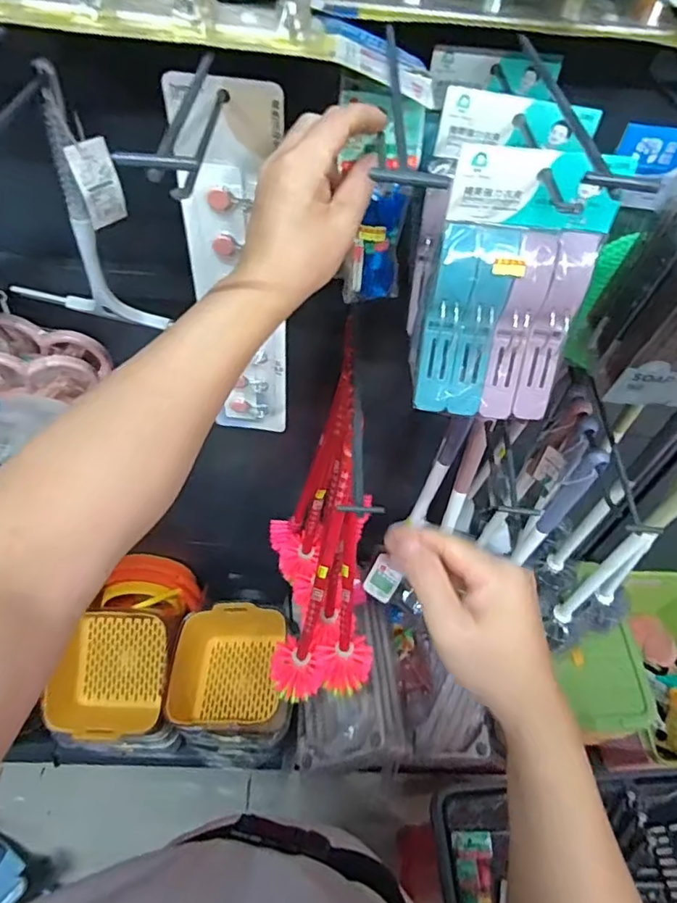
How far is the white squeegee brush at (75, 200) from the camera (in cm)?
48.8
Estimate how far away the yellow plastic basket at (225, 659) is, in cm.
114.7
